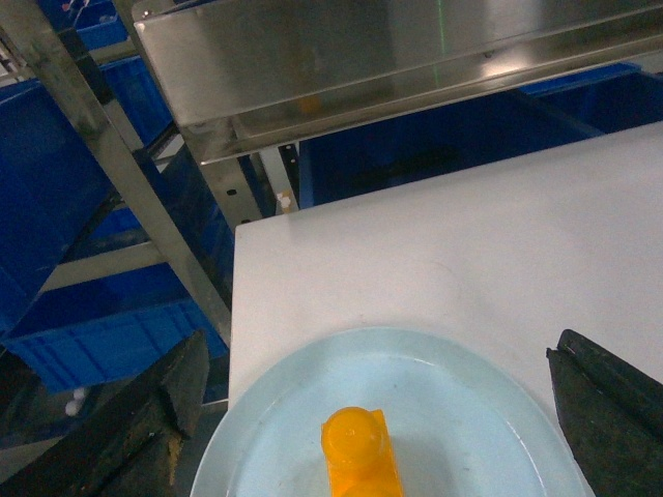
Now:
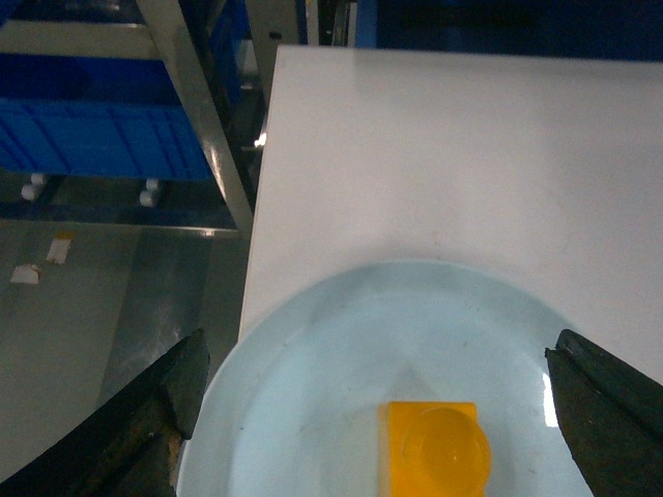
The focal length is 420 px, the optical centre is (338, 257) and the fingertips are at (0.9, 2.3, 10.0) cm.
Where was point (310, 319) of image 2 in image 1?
[276, 398]
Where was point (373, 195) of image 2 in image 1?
[313, 302]
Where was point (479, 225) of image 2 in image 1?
[392, 300]
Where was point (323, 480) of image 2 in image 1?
out of view
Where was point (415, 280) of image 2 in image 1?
[347, 348]
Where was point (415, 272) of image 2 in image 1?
[345, 342]
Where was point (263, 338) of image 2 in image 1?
[241, 418]
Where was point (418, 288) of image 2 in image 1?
[351, 354]
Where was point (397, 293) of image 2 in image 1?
[337, 362]
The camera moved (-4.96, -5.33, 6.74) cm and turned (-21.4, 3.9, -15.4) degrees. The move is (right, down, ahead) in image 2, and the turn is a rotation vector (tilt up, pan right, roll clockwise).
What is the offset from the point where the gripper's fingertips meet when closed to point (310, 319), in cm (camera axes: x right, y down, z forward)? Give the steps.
Same point in image 1: (276, 398)
Lens distortion: small
Without the rotation = (276, 398) rotated by (21.4, -3.9, 15.4) degrees = (236, 214)
Disparity in y = 214 − 319 = -105 px
Pixels from centre = 214 − 257 = -43 px
Depth = (focal length × move down − pixels from centre × move ahead) ÷ disparity = (420 × (-5.33) − (-43) × 6.74) ÷ (-105) = (-2238.6 − (-289.82)) ÷ (-105) = -1948.78 ÷ (-105) = 18.6 cm
Right of the camera = (x − centre x) × depth ÷ focal length = (310 − 338) × 18.6 ÷ 420 = -1.2 cm
Down from the camera = (y − centre y) × depth ÷ focal length = (319 − 257) × 18.6 ÷ 420 = 2.7 cm
From the fingertips = (right, down, depth) − fingertips = (-1.2, 2.7, 18.6) − (0.9, 2.3, 10.0) = (-2.1, 0.4, 8.6) cm
Between the fingers? no
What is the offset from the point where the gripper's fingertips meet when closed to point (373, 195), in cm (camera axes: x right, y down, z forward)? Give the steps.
Same point in image 1: (313, 302)
Lens distortion: small
Without the rotation = (313, 302) rotated by (21.4, -3.9, 15.4) degrees = (293, 131)
Disparity in x = 293 − 373 = -80 px
Pixels from centre = 293 − 338 = -45 px
Depth = (focal length × move right − pixels from centre × move ahead) ÷ disparity = (420 × (-4.96) − (-45) × 6.74) ÷ (-80) = (-2083.2 − (-303.3)) ÷ (-80) = -1779.9 ÷ (-80) = 22.2 cm
Right of the camera = (x − centre x) × depth ÷ focal length = (373 − 338) × 22.2 ÷ 420 = 1.9 cm
Down from the camera = (y − centre y) × depth ÷ focal length = (195 − 257) × 22.2 ÷ 420 = -3.3 cm
From the fingertips = (right, down, depth) − fingertips = (1.9, -3.3, 22.2) − (0.9, 2.3, 10.0) = (1.0, -5.6, 12.2) cm
Between the fingers? no
